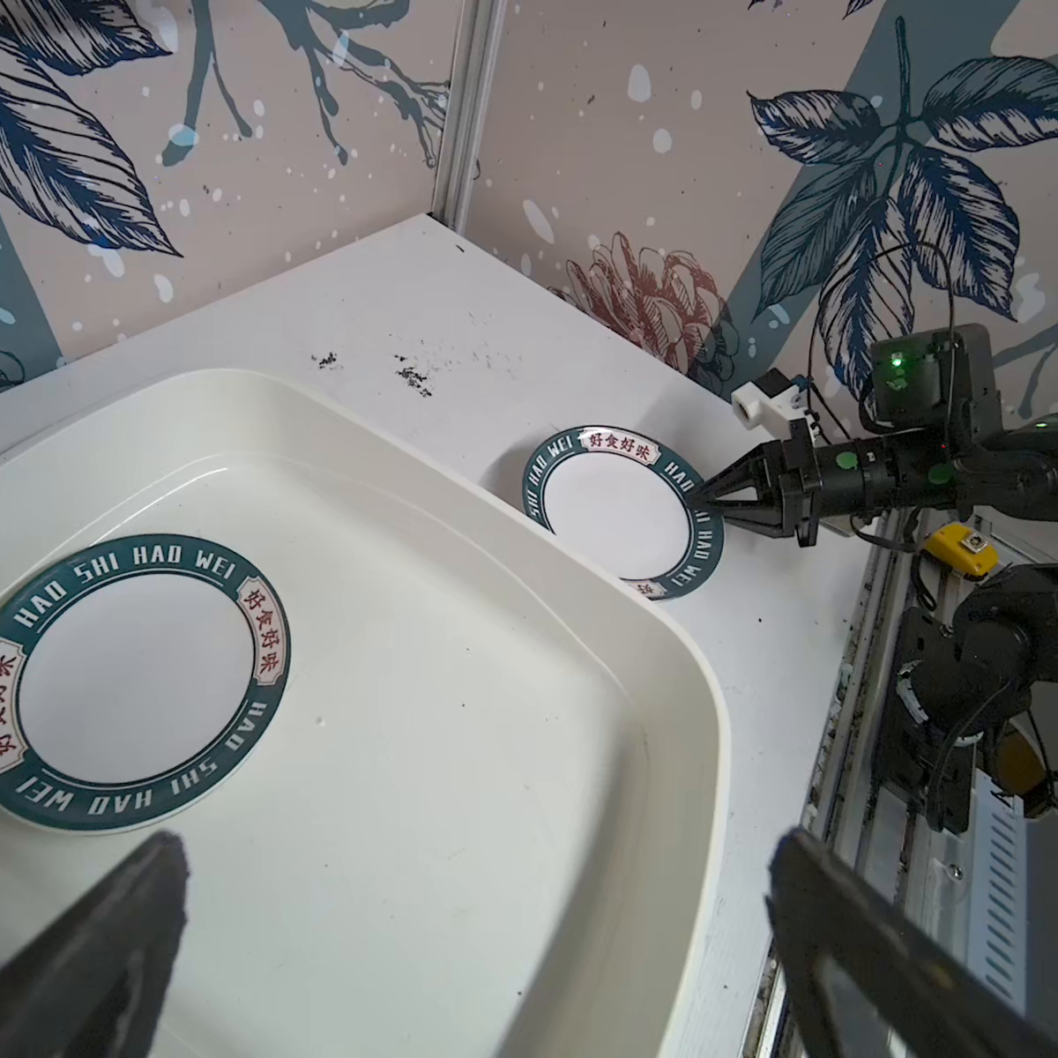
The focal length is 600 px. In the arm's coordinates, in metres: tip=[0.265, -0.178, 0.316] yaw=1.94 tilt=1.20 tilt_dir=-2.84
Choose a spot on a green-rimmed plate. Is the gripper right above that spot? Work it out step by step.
Green-rimmed plate: pixel (130, 663)
Spot straight below the gripper: (363, 1019)
Error right in the picture ≈ -0.173 m
Error up in the picture ≈ 0.170 m
Picture right, in the arm's axes = (cos(yaw), sin(yaw)) = (cos(1.94), sin(1.94)) = (-0.361, 0.933)
Picture up, in the arm's axes = (-sin(yaw), cos(yaw)) = (-0.933, -0.361)
Move = error right × picture right + error up × picture up = -0.173 × (-0.361, 0.933) + 0.170 × (-0.933, -0.361) = (-0.096, -0.223) m
Target = tip + move = (0.265, -0.178) + (-0.096, -0.223) = (0.169, -0.401) m
Distance to move = √((-0.096)² + (-0.223)²) = 0.243 m
Lined up (within 0.02 m)? 0.243 ≥ 0.02, so no
